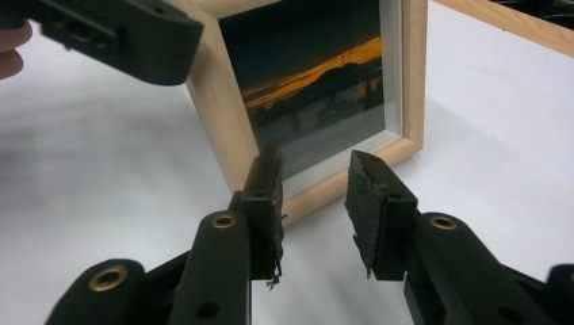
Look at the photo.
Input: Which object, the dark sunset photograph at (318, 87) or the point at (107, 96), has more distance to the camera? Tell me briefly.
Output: The point at (107, 96) is deeper.
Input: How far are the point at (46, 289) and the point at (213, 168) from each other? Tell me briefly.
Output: 0.107 meters
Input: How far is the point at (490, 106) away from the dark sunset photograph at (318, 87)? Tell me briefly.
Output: My estimate is 0.160 meters.
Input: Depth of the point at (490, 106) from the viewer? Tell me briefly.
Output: That's 0.223 meters.
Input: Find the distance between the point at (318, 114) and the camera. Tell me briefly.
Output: Approximately 0.152 meters.
